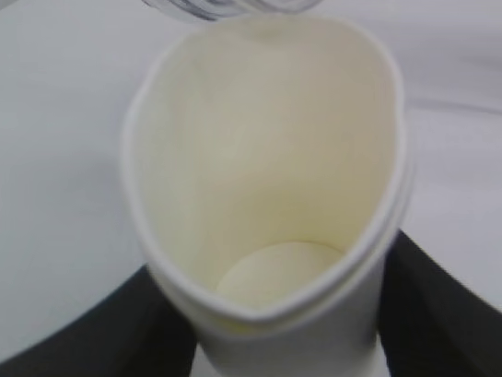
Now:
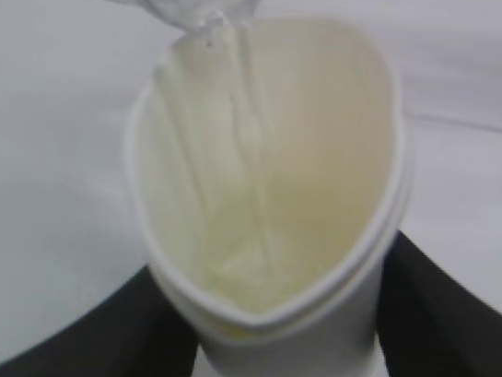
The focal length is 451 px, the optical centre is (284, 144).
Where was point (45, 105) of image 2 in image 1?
[88, 104]
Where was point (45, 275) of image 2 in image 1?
[101, 254]
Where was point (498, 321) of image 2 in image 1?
on the gripper
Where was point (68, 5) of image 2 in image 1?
[101, 11]
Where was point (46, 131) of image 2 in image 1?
[91, 127]
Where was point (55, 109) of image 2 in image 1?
[98, 107]
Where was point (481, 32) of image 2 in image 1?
[494, 32]
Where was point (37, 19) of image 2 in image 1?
[74, 25]
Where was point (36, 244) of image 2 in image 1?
[90, 228]
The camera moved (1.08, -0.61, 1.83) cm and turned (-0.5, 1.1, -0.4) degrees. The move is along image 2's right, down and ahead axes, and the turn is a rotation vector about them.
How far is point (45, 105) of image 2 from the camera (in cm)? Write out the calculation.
Same point in image 1: (88, 104)
Lens distortion: small
With the camera's turn undone = (88, 104) rotated by (0.5, -1.1, 0.4) degrees = (78, 98)
Parallax in x = 78 − 45 = 33 px
Pixels from centre = 78 − 284 = -206 px
Depth = (focal length × move right − pixels from centre × move ahead) ÷ parallax = (451 × 1.08 − (-206) × 1.83) ÷ 33 = (487.08 − (-376.98)) ÷ 33 = 864.06 ÷ 33 = 26.2 cm
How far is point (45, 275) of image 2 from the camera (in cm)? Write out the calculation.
Same point in image 1: (101, 254)
Lens distortion: small
With the camera's turn undone = (101, 254) rotated by (0.5, -1.1, 0.4) degrees = (90, 249)
Parallax in x = 90 − 45 = 45 px
Pixels from centre = 90 − 284 = -194 px
Depth = (focal length × move right − pixels from centre × move ahead) ÷ parallax = (451 × 1.08 − (-194) × 1.83) ÷ 45 = (487.08 − (-355.02)) ÷ 45 = 842.1 ÷ 45 = 18.7 cm
